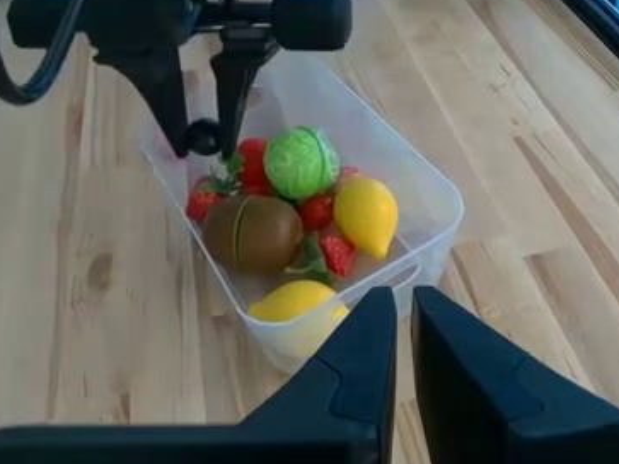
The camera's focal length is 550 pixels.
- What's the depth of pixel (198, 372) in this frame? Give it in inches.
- 13.9 inches
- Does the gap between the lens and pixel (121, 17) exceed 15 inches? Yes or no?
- no
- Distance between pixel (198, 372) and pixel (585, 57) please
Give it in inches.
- 17.4 inches
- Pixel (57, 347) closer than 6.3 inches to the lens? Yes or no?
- no
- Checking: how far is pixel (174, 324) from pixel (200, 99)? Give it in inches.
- 9.1 inches
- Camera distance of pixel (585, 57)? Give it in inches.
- 19.7 inches
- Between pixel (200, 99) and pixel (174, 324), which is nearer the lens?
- pixel (174, 324)
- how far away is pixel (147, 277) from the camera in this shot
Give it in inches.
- 15.8 inches
